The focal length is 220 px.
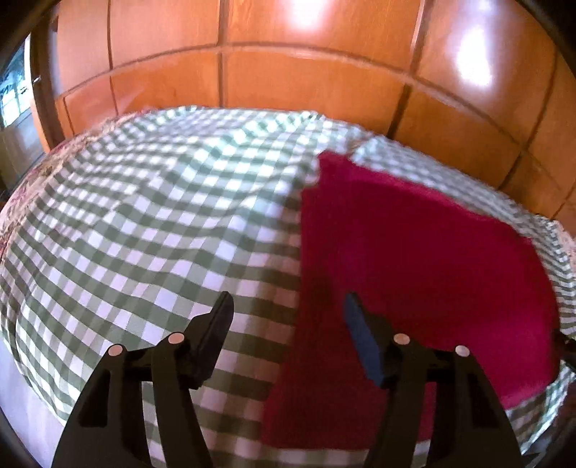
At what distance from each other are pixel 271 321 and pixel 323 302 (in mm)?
41

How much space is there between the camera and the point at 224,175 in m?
0.244

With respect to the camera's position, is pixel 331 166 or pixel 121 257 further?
pixel 331 166

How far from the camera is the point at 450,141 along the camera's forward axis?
0.366 metres

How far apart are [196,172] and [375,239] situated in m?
0.208

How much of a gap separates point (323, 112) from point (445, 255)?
0.382 m

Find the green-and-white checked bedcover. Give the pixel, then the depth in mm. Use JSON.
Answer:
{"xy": [151, 223], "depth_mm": 196}

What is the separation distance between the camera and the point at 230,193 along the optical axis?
0.753 feet

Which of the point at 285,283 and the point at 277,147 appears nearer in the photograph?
the point at 285,283

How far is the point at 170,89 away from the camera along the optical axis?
40.0 cm

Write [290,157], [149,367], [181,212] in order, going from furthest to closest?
1. [290,157]
2. [181,212]
3. [149,367]

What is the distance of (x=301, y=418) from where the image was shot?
91 millimetres

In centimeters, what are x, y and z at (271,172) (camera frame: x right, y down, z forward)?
(-1.6, -7.8, 24.8)

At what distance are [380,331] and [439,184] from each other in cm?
30.7

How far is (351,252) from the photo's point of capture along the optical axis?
16.3 cm

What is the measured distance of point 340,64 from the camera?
12.67 inches

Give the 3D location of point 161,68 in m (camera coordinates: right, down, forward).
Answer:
(-0.302, -0.418, 0.351)

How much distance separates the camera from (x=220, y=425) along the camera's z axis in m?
0.099
